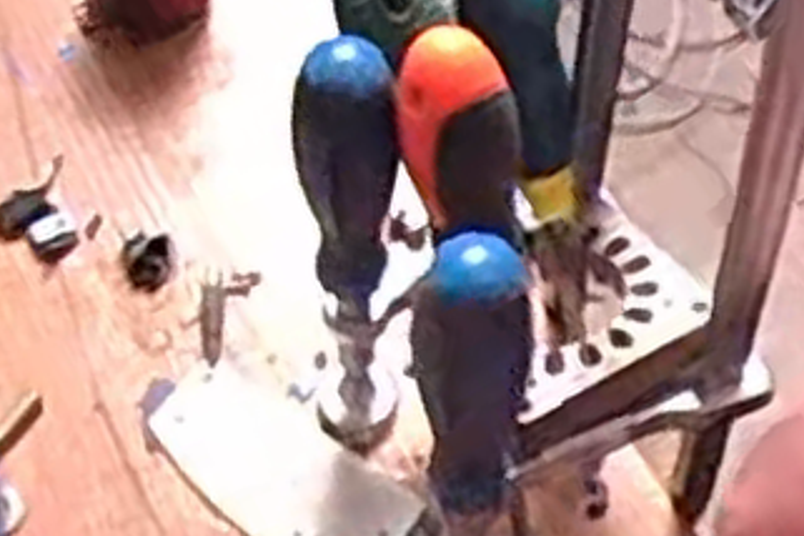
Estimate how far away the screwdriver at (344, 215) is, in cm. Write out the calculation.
Edges: (336, 34), (367, 445)
Real size across the line of sight: about 13.1 cm
Apparent size = sqrt((367 - 336)^2 + (445 - 34)^2) = 412 px
Focal length: about 1580 px
Depth = focal length * real size / apparent size = 1580 * 13.1 / 412 = 50.2 cm
